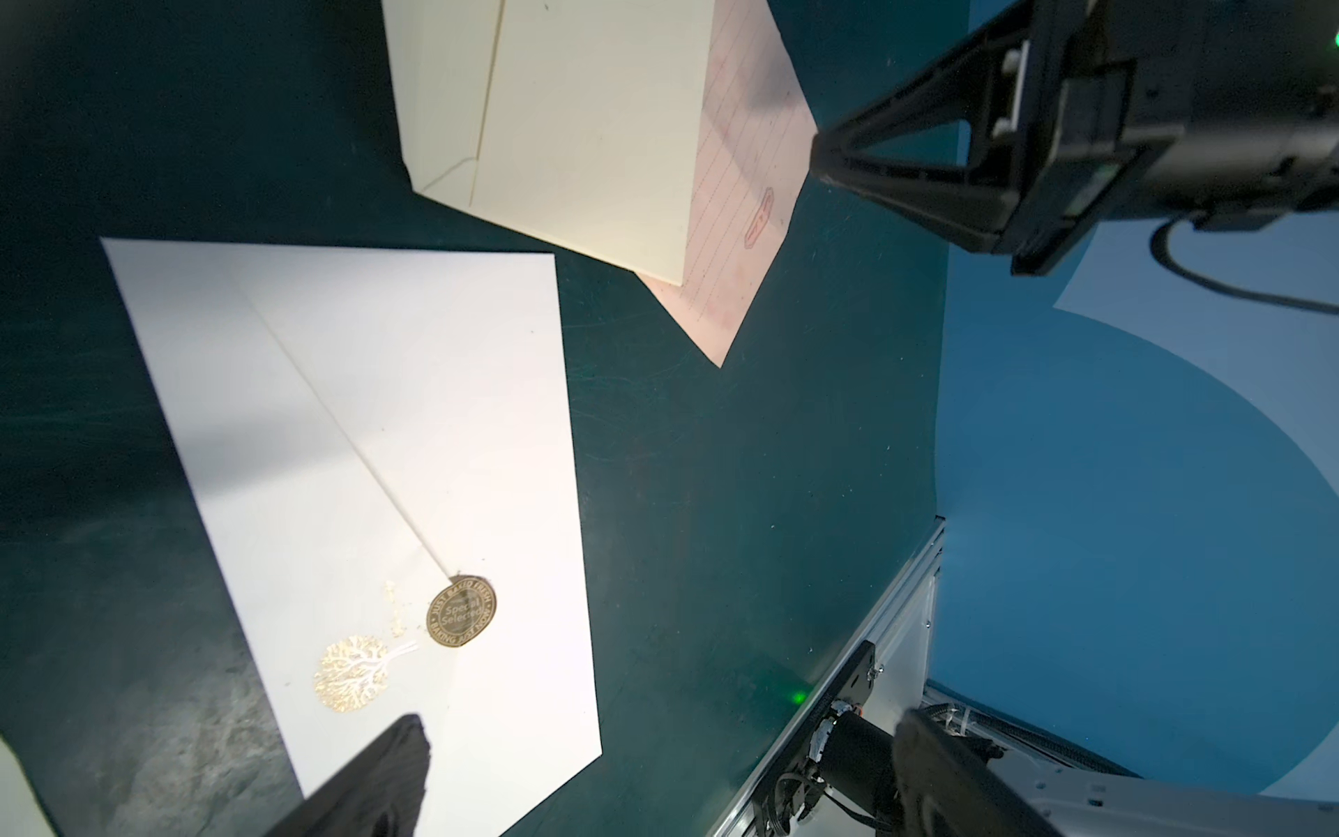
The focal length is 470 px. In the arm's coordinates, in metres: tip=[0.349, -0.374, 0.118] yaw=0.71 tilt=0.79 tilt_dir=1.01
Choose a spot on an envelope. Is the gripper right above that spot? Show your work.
Envelope: at (360, 379)
Spot straight below the gripper: (463, 548)
Gap right in the picture ≈ -0.024 m
Gap up in the picture ≈ 0.058 m
Picture right, in the arm's axes = (cos(yaw), sin(yaw)) = (cos(0.71), sin(0.71)) = (0.758, 0.652)
Picture up, in the arm's axes = (-sin(yaw), cos(yaw)) = (-0.652, 0.758)
Move = gap right × picture right + gap up × picture up = -0.024 × (0.758, 0.652) + 0.058 × (-0.652, 0.758) = (-0.056, 0.028) m
New position = tip + move = (0.349, -0.374) + (-0.056, 0.028) = (0.293, -0.346) m
Length of the move = √((-0.056)² + 0.028²) = 0.063 m
Lined up (within 0.02 m)? 0.063 ≥ 0.02, so no
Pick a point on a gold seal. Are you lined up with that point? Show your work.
Gold seal: at (462, 608)
Spot straight below the gripper: (463, 548)
Gap right in the picture ≈ -0.003 m
Gap up in the picture ≈ -0.021 m
Picture right, in the arm's axes = (cos(yaw), sin(yaw)) = (cos(0.71), sin(0.71)) = (0.758, 0.652)
Picture up, in the arm's axes = (-sin(yaw), cos(yaw)) = (-0.652, 0.758)
Move = gap right × picture right + gap up × picture up = -0.003 × (0.758, 0.652) + (-0.021) × (-0.652, 0.758) = (0.011, -0.018) m
New position = tip + move = (0.349, -0.374) + (0.011, -0.018) = (0.360, -0.392) m
Length of the move = √(0.011² + (-0.018)²) = 0.021 m
Lined up (within 0.02 m)? 0.021 ≥ 0.02, so no
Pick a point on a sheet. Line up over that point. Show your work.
Sheet: at (755, 134)
Spot straight below the gripper: (463, 548)
Gap right in the picture ≈ 0.153 m
Gap up in the picture ≈ 0.153 m
Picture right, in the arm's axes = (cos(yaw), sin(yaw)) = (cos(0.71), sin(0.71)) = (0.758, 0.652)
Picture up, in the arm's axes = (-sin(yaw), cos(yaw)) = (-0.652, 0.758)
Move = gap right × picture right + gap up × picture up = 0.153 × (0.758, 0.652) + 0.153 × (-0.652, 0.758) = (0.016, 0.216) m
New position = tip + move = (0.349, -0.374) + (0.016, 0.216) = (0.365, -0.158) m
Length of the move = √(0.016² + 0.216²) = 0.217 m
Lined up already (within 0.02 m)? 0.217 ≥ 0.02, so no
